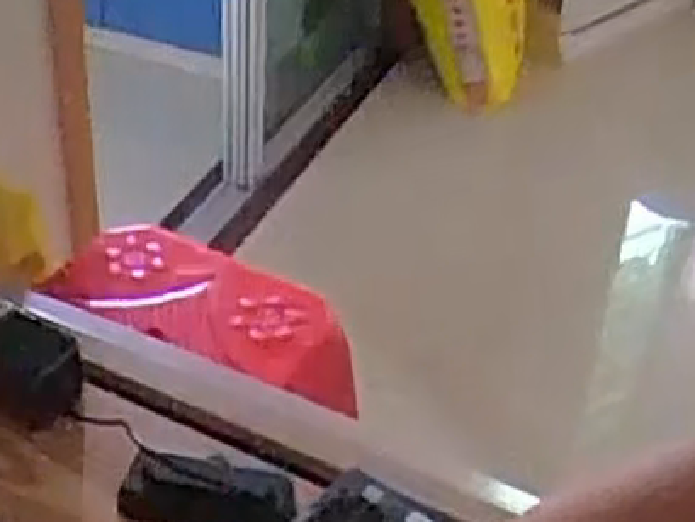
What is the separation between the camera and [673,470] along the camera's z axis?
0.441 meters

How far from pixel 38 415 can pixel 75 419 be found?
1.00 inches

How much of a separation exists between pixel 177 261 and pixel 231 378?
369mm

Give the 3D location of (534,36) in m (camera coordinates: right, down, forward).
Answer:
(0.395, -0.482, 2.753)

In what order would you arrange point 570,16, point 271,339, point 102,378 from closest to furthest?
point 102,378 < point 271,339 < point 570,16

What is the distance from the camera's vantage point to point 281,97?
2.522m

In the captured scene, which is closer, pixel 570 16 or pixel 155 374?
pixel 155 374

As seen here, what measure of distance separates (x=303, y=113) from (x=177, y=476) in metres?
1.768

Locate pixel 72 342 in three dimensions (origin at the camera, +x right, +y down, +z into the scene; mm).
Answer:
(-192, 57, 854)

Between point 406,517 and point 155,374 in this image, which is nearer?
point 406,517

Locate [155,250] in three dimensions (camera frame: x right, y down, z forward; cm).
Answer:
(-19.7, -1.0, 126.3)

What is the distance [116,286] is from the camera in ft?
4.072

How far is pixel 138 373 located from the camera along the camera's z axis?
87.5 centimetres

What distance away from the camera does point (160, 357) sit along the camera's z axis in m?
0.909

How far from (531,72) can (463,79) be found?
0.145m

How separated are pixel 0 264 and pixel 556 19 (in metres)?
1.728

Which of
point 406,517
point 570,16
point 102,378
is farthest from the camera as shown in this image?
point 570,16

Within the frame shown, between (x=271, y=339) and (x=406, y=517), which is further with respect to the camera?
(x=271, y=339)

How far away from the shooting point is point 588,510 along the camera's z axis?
44.3 centimetres

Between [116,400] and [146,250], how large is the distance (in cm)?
43.7

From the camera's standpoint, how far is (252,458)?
81.4 cm

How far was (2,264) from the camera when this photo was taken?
4.512 feet

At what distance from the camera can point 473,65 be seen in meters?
2.809
